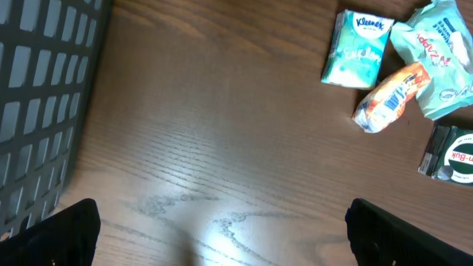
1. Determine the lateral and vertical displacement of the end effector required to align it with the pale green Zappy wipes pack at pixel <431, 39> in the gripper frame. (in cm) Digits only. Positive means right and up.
20.9, 3.5
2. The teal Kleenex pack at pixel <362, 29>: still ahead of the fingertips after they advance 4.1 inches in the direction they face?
yes
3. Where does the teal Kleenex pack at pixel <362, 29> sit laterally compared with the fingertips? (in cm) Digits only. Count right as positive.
14.3
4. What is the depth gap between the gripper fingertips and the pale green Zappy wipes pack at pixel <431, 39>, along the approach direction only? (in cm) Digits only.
19.4
